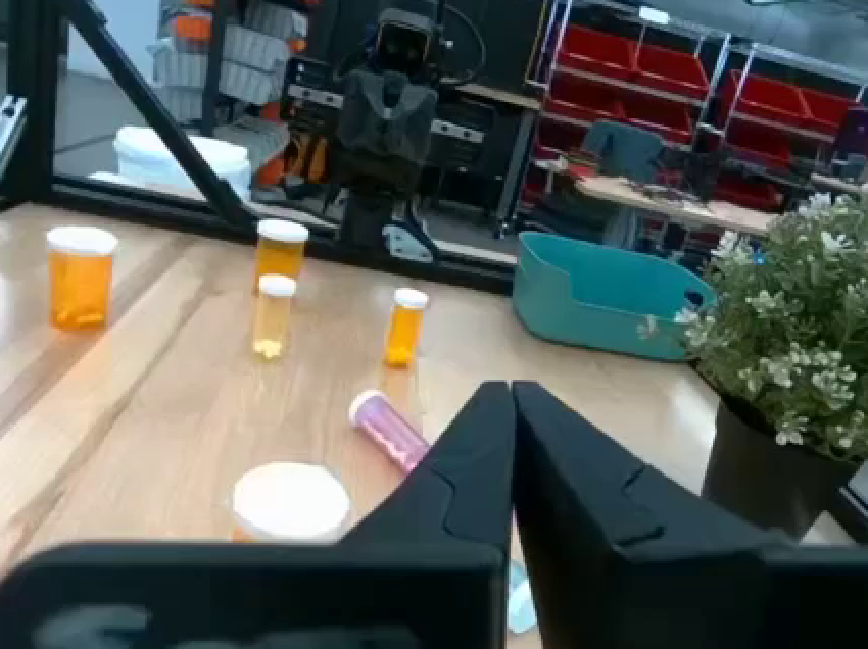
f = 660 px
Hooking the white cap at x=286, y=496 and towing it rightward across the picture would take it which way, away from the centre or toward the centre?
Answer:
toward the centre
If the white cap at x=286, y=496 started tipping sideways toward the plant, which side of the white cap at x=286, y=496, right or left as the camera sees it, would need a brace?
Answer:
right
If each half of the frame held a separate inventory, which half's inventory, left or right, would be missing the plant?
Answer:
left
